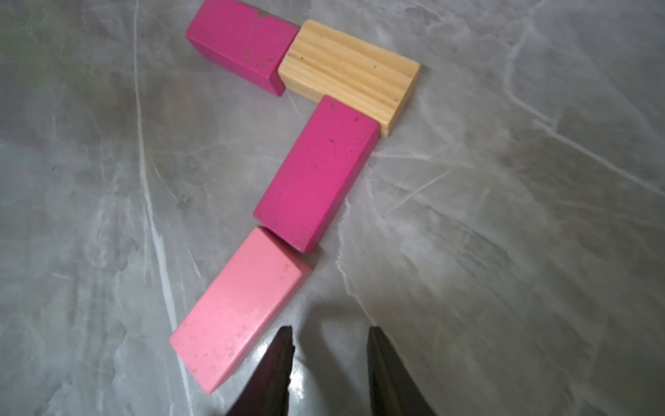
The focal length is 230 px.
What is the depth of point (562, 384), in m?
0.085
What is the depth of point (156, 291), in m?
0.122
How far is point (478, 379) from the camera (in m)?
0.090
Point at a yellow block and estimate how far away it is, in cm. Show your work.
Pixel: (336, 65)
Edge pixels: (291, 45), (405, 102)
Size in pixels = sqrt((405 - 291)^2 + (102 - 45)^2) = 127 px
Physical size: about 6.0 cm
Distance = focal length * physical size / size in pixels = 230 * 6.0 / 127 = 10.9 cm
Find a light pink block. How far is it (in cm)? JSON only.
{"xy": [236, 35], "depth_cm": 11.9}
